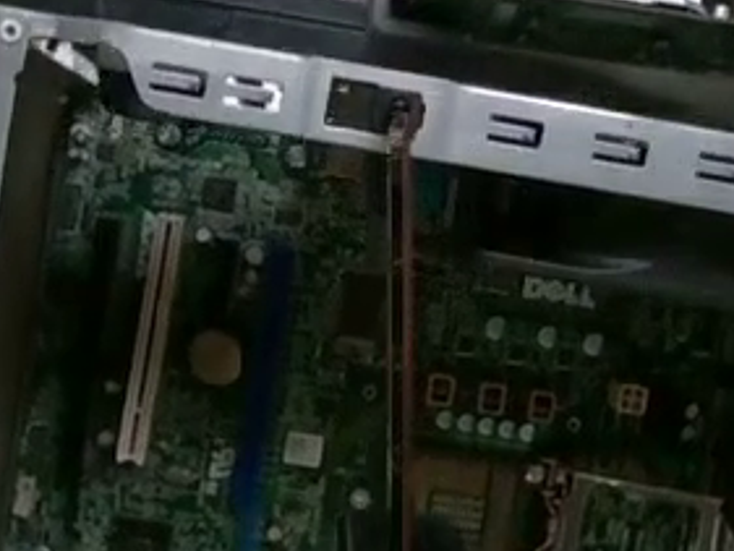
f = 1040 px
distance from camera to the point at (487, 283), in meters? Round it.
0.37

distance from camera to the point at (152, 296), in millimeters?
351

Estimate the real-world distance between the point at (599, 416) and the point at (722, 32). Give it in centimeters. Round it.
14

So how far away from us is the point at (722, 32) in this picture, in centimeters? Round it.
31

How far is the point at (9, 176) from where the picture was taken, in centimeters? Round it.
22

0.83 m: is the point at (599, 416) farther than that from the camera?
no

